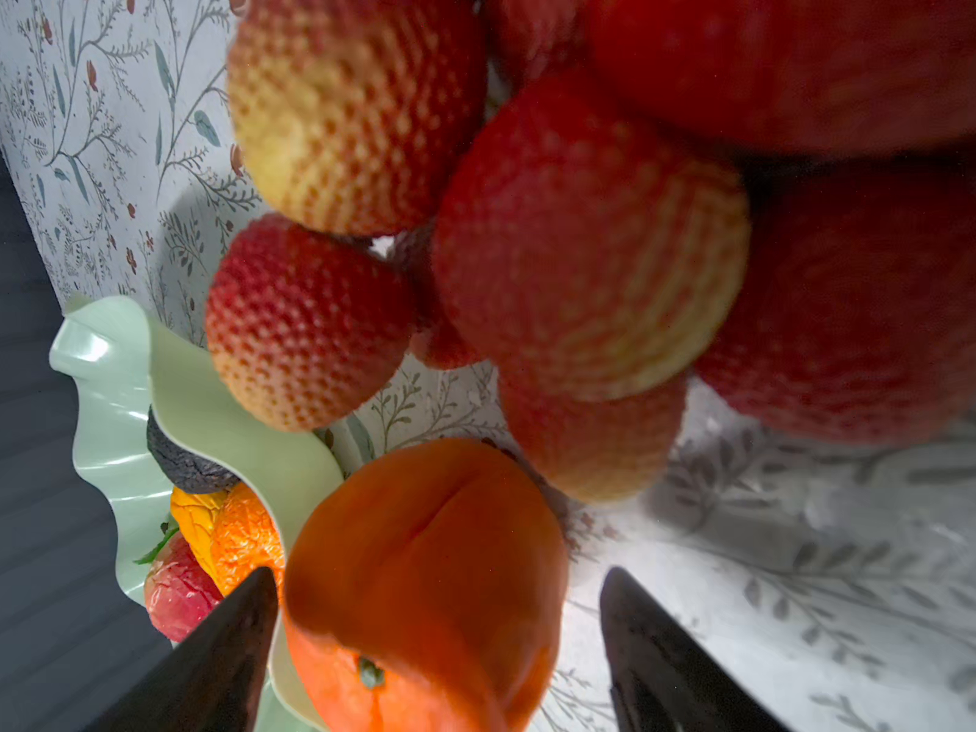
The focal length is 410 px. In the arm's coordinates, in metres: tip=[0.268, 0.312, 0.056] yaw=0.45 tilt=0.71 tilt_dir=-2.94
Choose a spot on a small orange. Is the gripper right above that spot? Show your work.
Small orange: at (247, 542)
Spot straight below the gripper: (436, 591)
Gap right in the image ≈ -0.093 m
Gap up in the image ≈ -0.035 m (measured parallel to the ground, though from here the point appears above the landing spot)
Image right, in the arm's axes = (cos(yaw), sin(yaw)) = (cos(0.45), sin(0.45)) = (0.900, 0.435)
Image up, in the arm's axes = (-sin(yaw), cos(yaw)) = (-0.435, 0.900)
Move = gap right · image right + gap up · image up = -0.093 · (0.900, 0.435) + (-0.035) · (-0.435, 0.900) = (-0.068, -0.072) m
Target = tip + move = (0.268, 0.312) + (-0.068, -0.072) = (0.200, 0.240) m
Distance to move = √((-0.068)² + (-0.072)²) = 0.099 m
Lined up (within 0.02 m)? 0.099 ≥ 0.02, so no
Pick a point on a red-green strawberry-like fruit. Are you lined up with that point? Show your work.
Red-green strawberry-like fruit: at (312, 311)
Spot straight below the gripper: (436, 591)
Gap right in the image ≈ -0.006 m
Gap up in the image ≈ 0.064 m
Image right, in the arm's axes = (cos(yaw), sin(yaw)) = (cos(0.45), sin(0.45)) = (0.900, 0.435)
Image up, in the arm's axes = (-sin(yaw), cos(yaw)) = (-0.435, 0.900)
Move = gap right · image right + gap up · image up = -0.006 · (0.900, 0.435) + 0.064 · (-0.435, 0.900) = (-0.033, 0.055) m
Target = tip + move = (0.268, 0.312) + (-0.033, 0.055) = (0.235, 0.367) m
Distance to move = √((-0.033)² + 0.055²) = 0.064 m
Lined up (within 0.02 m)? 0.064 ≥ 0.02, so no
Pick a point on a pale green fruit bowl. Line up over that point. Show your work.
Pale green fruit bowl: at (133, 364)
Spot straight below the gripper: (436, 591)
Gap right in the image ≈ -0.192 m
Gap up in the image ≈ 0.013 m
Image right, in the arm's axes = (cos(yaw), sin(yaw)) = (cos(0.45), sin(0.45)) = (0.900, 0.435)
Image up, in the arm's axes = (-sin(yaw), cos(yaw)) = (-0.435, 0.900)
Move = gap right · image right + gap up · image up = -0.192 · (0.900, 0.435) + 0.013 · (-0.435, 0.900) = (-0.178, -0.072) m
Target = tip + move = (0.268, 0.312) + (-0.178, -0.072) = (0.090, 0.240) m
Distance to move = √((-0.178)² + (-0.072)²) = 0.192 m
Lined up to begin with (within 0.02 m)? 0.192 ≥ 0.02, so no
